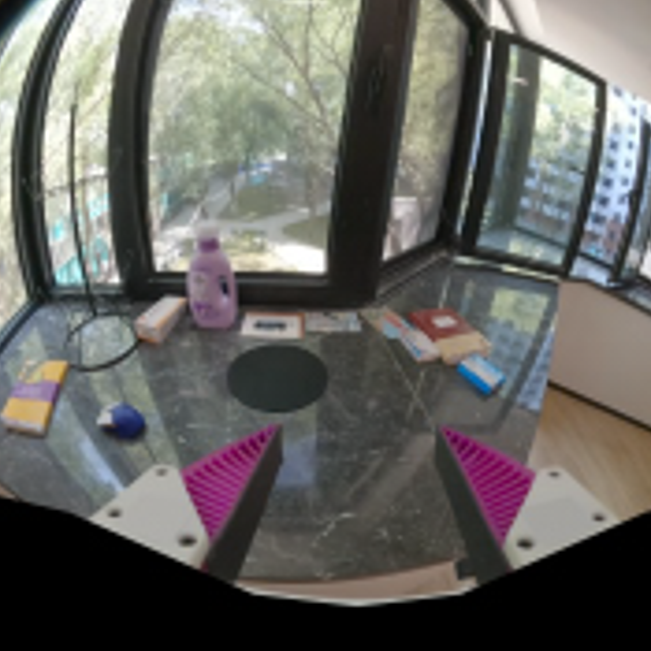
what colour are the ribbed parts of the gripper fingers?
bright magenta
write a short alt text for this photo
A robot gripper reaches over a dark marble countertop scattered with small items beside large windows.
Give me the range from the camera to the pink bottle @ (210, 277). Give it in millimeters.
approximately 747 mm
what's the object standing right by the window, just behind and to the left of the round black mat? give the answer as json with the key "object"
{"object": "purple plastic bottle with a handle"}
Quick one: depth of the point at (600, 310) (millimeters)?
approximately 1516 mm
